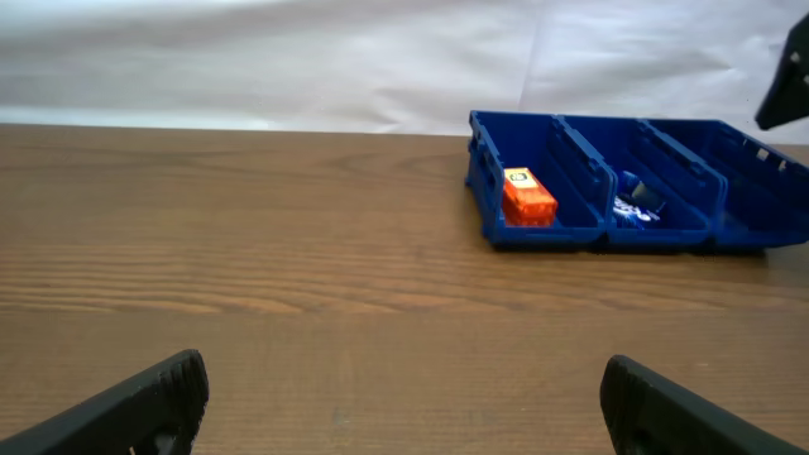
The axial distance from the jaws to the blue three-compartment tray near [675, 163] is 333 mm.
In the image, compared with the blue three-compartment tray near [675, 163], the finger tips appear lower.
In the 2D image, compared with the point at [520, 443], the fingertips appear higher.
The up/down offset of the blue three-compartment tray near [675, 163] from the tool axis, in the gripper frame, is 48 mm down.
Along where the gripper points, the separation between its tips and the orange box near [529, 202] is 281 mm.
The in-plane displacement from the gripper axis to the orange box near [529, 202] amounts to 103 mm right and 72 mm down.
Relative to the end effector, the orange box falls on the right.
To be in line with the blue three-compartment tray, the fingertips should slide 255 mm right.
